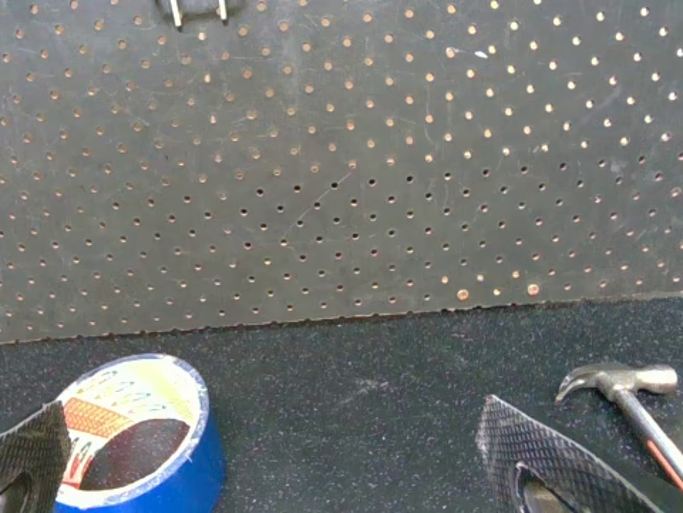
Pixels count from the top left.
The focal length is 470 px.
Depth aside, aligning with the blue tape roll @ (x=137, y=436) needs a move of 84 millimeters left and 152 millimeters down.
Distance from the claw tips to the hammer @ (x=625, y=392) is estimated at 252 millimeters.
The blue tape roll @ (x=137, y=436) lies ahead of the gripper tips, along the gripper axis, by 121 millimeters.
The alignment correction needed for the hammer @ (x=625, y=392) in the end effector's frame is 192 millimeters right and 111 millimeters down.
